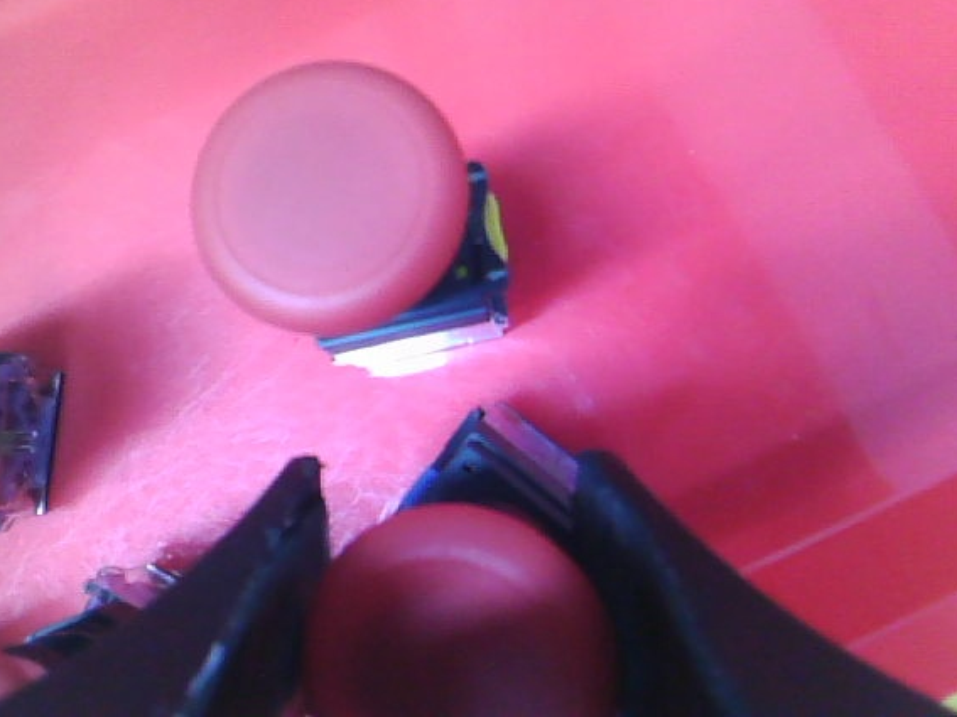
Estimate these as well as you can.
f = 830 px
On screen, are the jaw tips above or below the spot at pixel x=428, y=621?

Above.

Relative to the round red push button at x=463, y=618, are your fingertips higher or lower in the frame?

Higher.

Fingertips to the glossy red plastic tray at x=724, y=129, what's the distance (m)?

0.115 metres.

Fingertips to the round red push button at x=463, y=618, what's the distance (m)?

0.028 metres.

